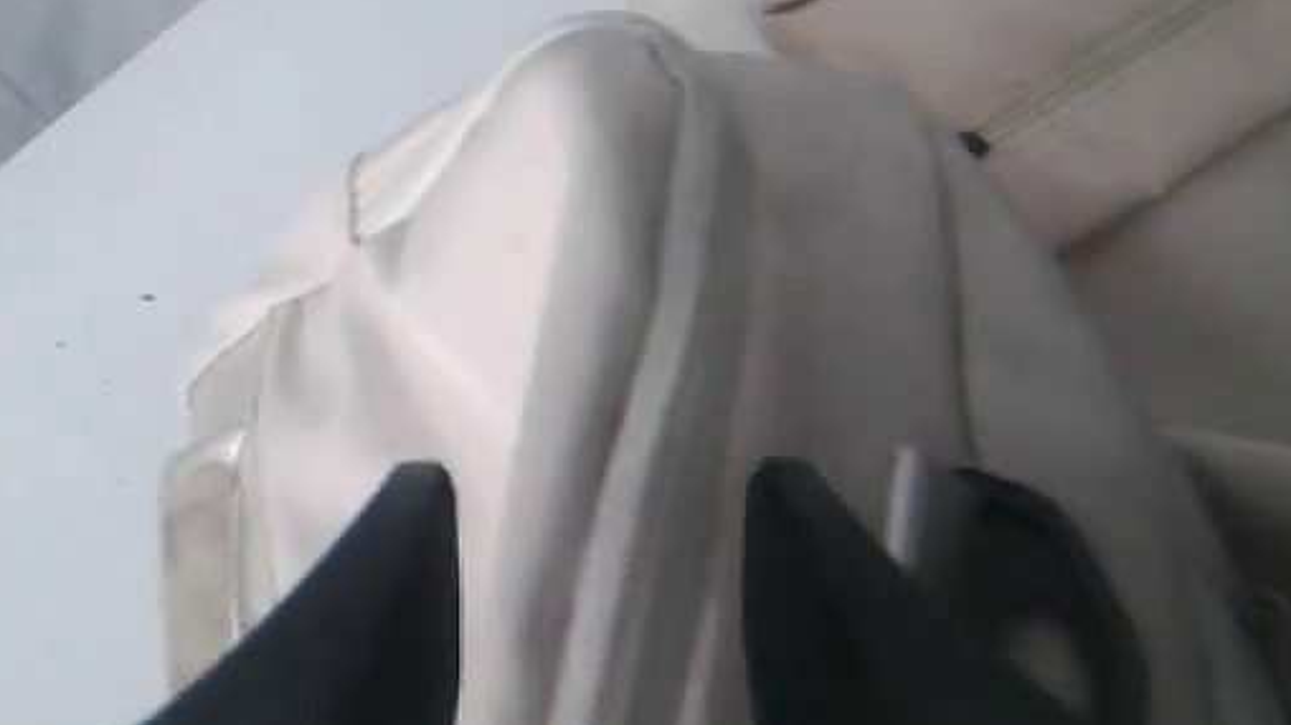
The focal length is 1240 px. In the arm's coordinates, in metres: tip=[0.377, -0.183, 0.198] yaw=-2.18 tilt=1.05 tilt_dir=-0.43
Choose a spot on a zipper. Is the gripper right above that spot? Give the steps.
Zipper: pixel (1183, 19)
Where the gripper would land: (658, 633)
Gap right in the picture: about 0.112 m
Gap up in the picture: about 0.185 m
Picture right, in the arm's axes = (cos(yaw), sin(yaw)) = (cos(-2.18), sin(-2.18)) = (-0.572, -0.820)
Picture up, in the arm's axes = (-sin(yaw), cos(yaw)) = (0.820, -0.572)
Move = gap right * picture right + gap up * picture up = 0.112 * (-0.572, -0.820) + 0.185 * (0.820, -0.572) = (0.088, -0.198) m
Goal = tip + move = (0.377, -0.183) + (0.088, -0.198) = (0.465, -0.381) m
Distance to move = sqrt(0.088^2 + (-0.198)^2) = 0.217 m
Lined up (within 0.02 m)? 0.217 >= 0.02, so no
